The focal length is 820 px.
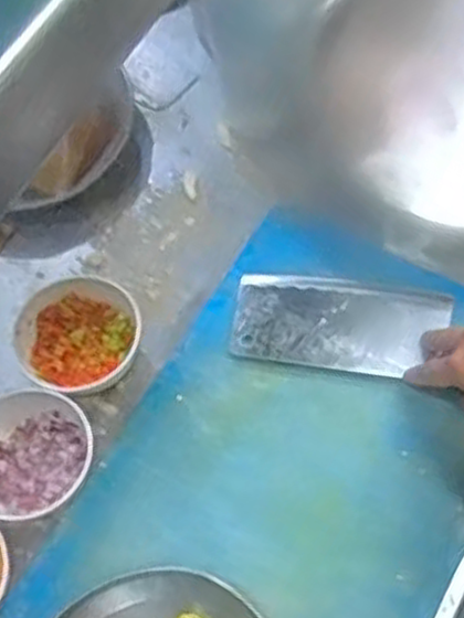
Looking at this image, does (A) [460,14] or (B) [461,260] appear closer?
(A) [460,14]

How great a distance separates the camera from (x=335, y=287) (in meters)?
0.751

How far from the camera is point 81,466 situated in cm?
69.2

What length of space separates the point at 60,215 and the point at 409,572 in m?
0.473

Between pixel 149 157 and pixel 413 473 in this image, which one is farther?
pixel 149 157

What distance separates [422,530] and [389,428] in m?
0.088

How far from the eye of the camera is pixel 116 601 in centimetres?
60.8

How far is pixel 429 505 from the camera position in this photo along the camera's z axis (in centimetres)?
64.3

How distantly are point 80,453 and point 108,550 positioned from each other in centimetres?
8.7

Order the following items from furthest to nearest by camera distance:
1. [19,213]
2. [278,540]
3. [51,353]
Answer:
[19,213], [51,353], [278,540]

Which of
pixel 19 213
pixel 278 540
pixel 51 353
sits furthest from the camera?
pixel 19 213

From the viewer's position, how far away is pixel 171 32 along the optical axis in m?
0.947

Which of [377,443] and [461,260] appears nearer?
[377,443]

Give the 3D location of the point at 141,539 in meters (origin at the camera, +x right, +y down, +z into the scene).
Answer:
(-0.072, 0.185, 0.656)

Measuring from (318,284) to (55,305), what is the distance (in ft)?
0.777

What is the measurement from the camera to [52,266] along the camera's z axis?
0.809 meters

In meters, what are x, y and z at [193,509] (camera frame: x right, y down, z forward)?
(-0.031, 0.164, 0.667)

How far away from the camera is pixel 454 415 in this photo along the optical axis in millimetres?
668

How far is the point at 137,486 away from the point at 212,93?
0.430 metres

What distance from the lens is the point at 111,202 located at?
32.75 inches

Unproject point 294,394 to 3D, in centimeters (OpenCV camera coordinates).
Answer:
(5.4, 7.4, 70.1)

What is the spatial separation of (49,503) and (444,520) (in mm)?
321

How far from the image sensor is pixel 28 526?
679 mm
